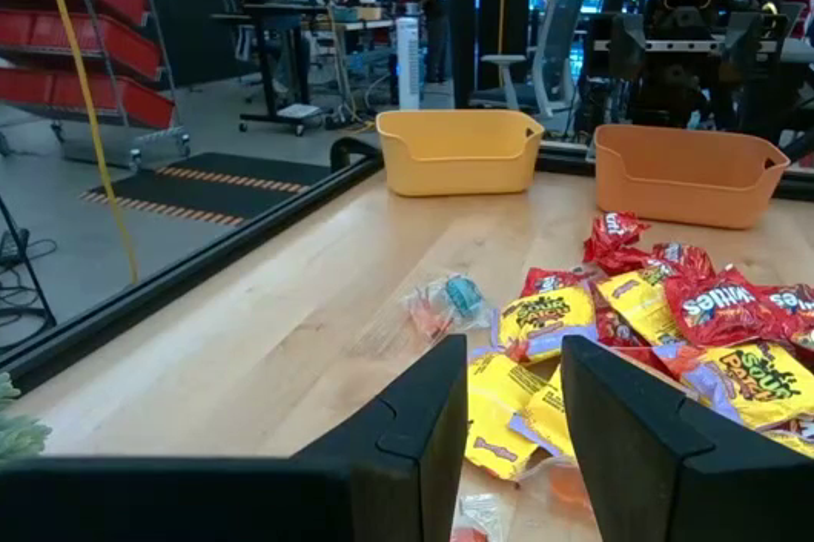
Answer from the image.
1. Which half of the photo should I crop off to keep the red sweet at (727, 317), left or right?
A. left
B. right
A.
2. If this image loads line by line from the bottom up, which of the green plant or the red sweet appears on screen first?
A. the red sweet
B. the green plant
B.
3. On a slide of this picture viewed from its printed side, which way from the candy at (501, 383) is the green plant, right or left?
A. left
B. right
A.
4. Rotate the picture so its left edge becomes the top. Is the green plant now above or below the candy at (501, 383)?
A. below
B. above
B.
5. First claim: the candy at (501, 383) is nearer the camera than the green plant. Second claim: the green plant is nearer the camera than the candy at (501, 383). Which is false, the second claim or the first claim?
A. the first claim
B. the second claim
A.
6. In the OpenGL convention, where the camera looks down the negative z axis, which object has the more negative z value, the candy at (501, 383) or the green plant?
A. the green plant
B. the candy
B.
